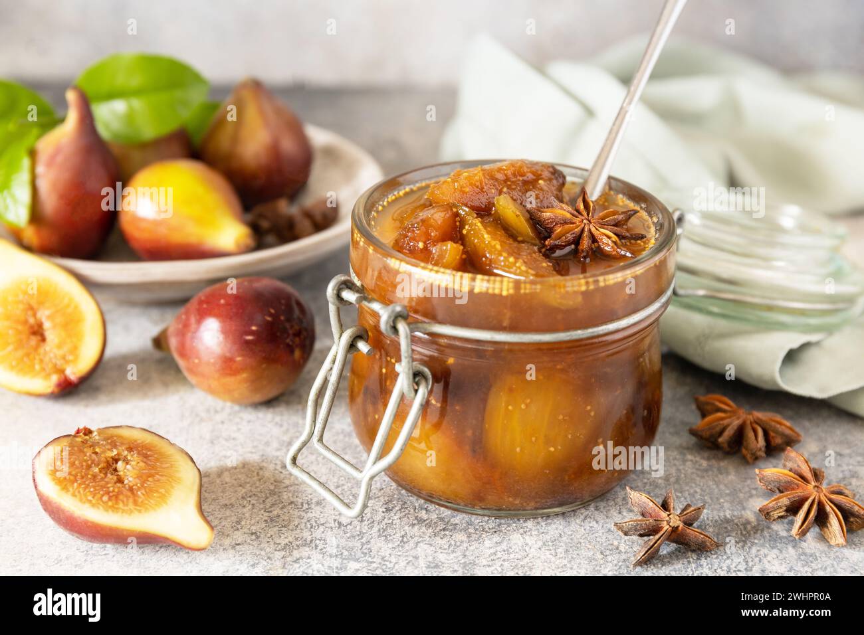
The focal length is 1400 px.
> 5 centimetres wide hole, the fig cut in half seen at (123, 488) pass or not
Yes
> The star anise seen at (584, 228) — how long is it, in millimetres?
33 millimetres
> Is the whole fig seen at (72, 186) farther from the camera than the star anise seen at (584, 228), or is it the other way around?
The whole fig
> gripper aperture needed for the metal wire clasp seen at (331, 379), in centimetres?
3.2 centimetres
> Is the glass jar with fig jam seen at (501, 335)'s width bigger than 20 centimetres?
No
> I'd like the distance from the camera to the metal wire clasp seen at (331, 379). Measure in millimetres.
405 millimetres
